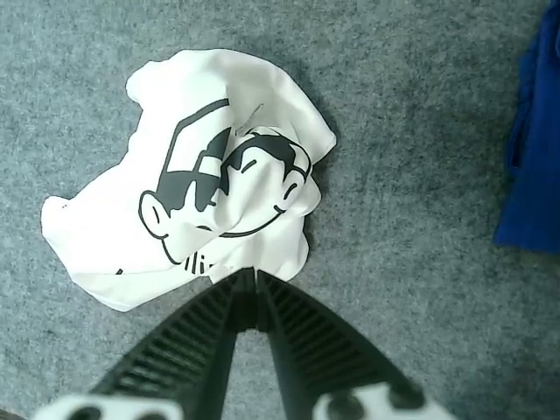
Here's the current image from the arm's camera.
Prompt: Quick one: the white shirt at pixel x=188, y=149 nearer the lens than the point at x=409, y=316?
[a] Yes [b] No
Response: a

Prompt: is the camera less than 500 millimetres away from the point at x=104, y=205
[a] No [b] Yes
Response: b

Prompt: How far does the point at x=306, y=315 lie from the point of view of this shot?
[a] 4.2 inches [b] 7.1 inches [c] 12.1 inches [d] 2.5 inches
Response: a

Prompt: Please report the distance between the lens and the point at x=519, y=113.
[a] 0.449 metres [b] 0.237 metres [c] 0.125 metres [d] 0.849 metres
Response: b

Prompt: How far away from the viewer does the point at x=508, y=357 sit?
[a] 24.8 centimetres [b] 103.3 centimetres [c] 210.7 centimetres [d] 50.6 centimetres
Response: a

